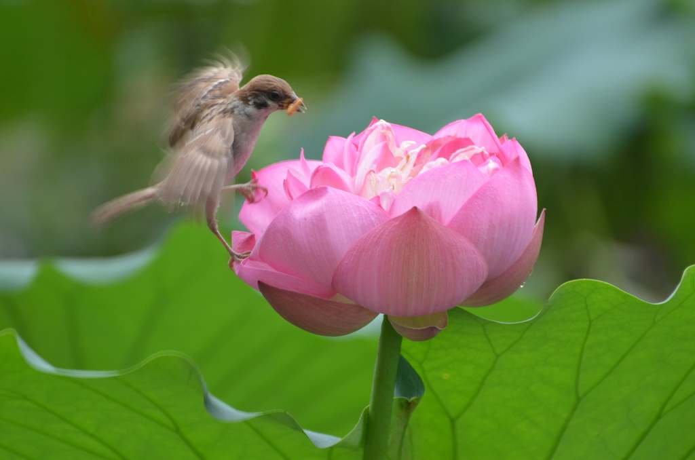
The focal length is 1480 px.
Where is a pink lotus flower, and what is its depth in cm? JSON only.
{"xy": [393, 227], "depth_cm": 74.6}
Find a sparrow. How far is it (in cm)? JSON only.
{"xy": [210, 142], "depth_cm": 82.8}
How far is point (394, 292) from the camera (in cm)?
74.8
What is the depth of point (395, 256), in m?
0.745
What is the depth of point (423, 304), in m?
0.749
